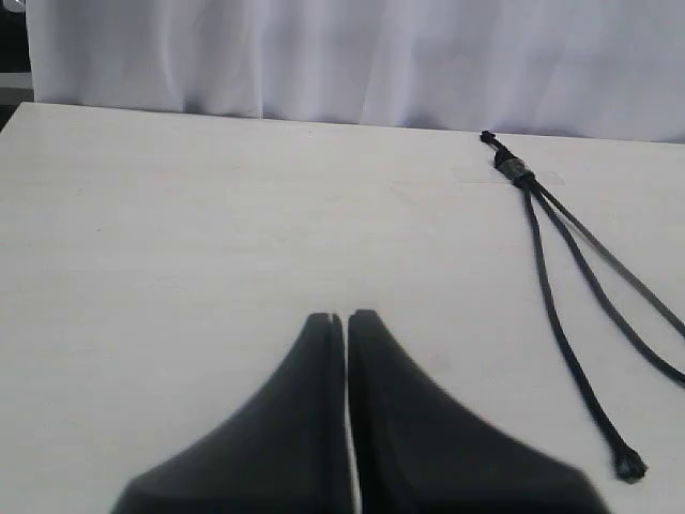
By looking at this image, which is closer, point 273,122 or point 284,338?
point 284,338

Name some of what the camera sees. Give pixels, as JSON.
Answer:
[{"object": "cord", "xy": [551, 301]}]

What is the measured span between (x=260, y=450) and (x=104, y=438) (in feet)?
0.996

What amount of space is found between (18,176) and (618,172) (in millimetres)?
704

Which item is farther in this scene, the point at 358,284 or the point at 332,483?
the point at 358,284

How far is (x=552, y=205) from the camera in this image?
24.13 inches

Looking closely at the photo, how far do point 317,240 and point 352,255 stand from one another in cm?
3.8

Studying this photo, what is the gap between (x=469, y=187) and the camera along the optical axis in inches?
24.31

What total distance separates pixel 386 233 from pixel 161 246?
21.2cm

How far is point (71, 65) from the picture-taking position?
0.604 meters

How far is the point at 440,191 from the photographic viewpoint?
60.2 cm

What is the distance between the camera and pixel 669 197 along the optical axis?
0.671 meters

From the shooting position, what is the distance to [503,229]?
55.8 cm

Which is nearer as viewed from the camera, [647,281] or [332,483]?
[332,483]

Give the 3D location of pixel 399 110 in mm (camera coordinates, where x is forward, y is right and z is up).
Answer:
(699, 79, 162)

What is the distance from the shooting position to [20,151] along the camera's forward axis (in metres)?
0.541

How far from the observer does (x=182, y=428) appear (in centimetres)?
33.2

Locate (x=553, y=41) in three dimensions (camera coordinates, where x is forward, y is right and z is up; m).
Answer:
(0.665, 0.267, 0.240)
